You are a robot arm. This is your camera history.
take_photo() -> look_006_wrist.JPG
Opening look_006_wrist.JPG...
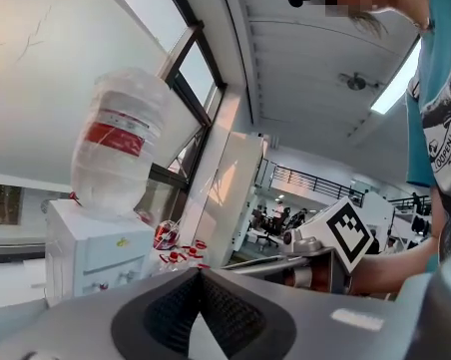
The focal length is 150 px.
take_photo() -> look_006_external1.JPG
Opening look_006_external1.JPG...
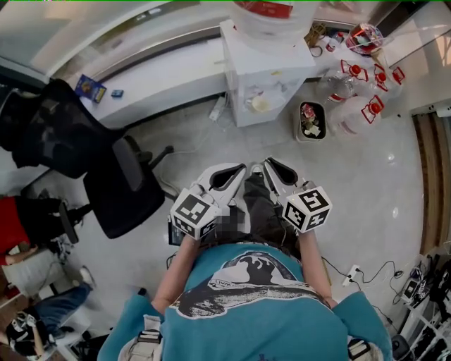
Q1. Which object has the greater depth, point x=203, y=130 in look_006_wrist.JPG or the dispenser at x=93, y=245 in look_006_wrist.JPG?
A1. Out of point x=203, y=130 in look_006_wrist.JPG and the dispenser at x=93, y=245 in look_006_wrist.JPG, the one further from the camera is point x=203, y=130 in look_006_wrist.JPG.

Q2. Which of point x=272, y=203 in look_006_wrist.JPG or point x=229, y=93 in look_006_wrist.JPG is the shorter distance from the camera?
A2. Of the two, point x=272, y=203 in look_006_wrist.JPG and point x=229, y=93 in look_006_wrist.JPG, the one nearest the camera is point x=229, y=93 in look_006_wrist.JPG.

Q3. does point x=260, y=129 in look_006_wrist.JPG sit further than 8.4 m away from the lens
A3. nope

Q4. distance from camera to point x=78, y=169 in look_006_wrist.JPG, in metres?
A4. Seen from the camera, point x=78, y=169 in look_006_wrist.JPG lies at a depth of 0.30 m.

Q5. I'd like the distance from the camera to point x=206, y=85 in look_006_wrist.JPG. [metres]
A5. From the lens, point x=206, y=85 in look_006_wrist.JPG is about 1.81 m away.

